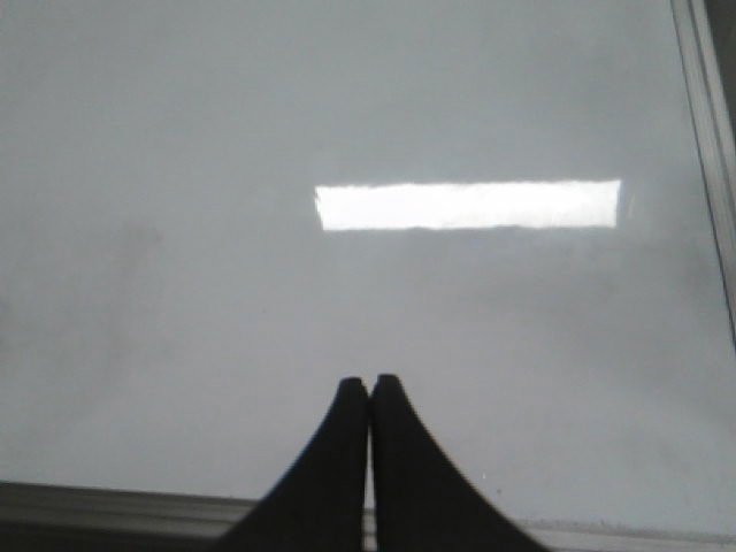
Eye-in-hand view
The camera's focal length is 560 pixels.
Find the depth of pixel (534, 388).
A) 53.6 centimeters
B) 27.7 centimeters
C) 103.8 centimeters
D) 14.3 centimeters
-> B
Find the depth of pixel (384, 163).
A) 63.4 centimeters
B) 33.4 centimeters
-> B
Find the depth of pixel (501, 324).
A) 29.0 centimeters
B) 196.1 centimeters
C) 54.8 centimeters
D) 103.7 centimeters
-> A
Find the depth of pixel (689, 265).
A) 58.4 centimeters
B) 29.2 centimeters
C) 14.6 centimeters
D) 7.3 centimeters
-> B
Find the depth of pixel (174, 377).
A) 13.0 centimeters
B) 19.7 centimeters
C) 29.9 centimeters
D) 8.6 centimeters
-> C
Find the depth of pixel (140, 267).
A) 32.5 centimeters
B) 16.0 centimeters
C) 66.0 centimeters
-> A
